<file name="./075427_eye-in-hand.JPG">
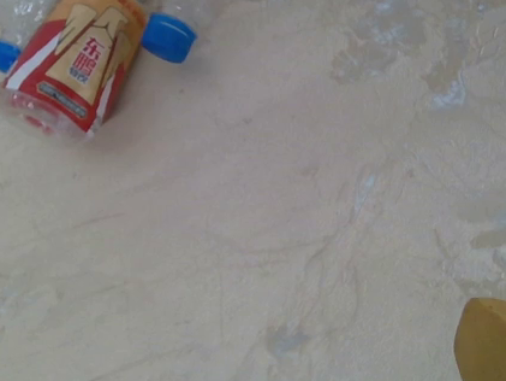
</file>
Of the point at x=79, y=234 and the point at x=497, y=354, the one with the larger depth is the point at x=79, y=234.
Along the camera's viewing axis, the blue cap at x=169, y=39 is 26.9 cm out.
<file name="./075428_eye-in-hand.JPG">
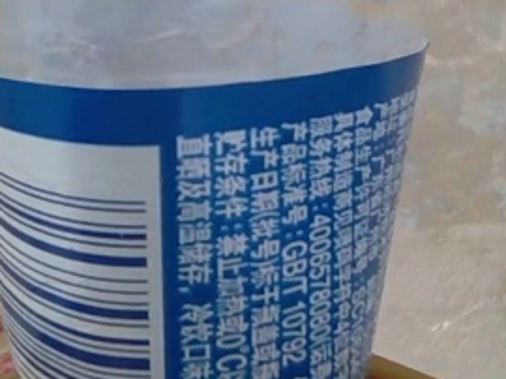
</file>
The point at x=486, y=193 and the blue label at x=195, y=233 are 18.2 cm apart.
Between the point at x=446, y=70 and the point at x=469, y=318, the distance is 7.2 cm.
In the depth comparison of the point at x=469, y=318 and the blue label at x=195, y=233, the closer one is the blue label at x=195, y=233.
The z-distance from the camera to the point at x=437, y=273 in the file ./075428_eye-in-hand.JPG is 22.3 cm.
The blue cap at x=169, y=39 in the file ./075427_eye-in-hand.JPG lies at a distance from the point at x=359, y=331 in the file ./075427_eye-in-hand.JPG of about 19.2 cm.
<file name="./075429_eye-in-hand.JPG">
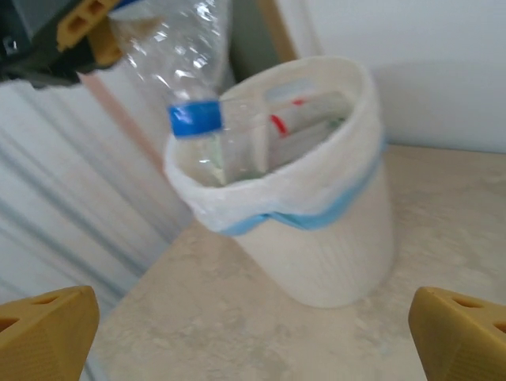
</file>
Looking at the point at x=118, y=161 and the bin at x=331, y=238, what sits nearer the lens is the bin at x=331, y=238.
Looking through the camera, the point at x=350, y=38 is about 58.6 cm away.
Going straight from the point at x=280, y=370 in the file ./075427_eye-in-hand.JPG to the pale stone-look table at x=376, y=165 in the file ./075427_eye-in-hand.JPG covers 12.2 cm.
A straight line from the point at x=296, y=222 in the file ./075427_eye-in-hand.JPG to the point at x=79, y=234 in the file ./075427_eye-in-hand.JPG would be 14.0 cm long.
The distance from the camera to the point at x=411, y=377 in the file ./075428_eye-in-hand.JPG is 8.2 cm.
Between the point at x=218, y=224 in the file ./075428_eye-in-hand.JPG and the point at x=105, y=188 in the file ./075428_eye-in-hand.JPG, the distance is 0.8 cm.
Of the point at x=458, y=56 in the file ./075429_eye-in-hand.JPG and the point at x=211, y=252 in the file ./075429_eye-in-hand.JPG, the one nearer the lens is the point at x=458, y=56 in the file ./075429_eye-in-hand.JPG.
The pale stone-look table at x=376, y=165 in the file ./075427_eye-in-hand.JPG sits 26.8 cm from the camera.
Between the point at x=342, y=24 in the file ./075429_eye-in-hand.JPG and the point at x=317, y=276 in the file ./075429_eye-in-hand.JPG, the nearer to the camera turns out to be the point at x=317, y=276 in the file ./075429_eye-in-hand.JPG.
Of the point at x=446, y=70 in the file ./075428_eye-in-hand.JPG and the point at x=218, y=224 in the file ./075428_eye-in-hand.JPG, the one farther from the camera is the point at x=446, y=70 in the file ./075428_eye-in-hand.JPG.
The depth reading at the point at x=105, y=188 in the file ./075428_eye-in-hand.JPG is 5.0 cm.
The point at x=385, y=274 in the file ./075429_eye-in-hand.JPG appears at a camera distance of 47.3 cm.
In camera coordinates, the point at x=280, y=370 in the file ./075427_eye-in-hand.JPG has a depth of 26.3 cm.
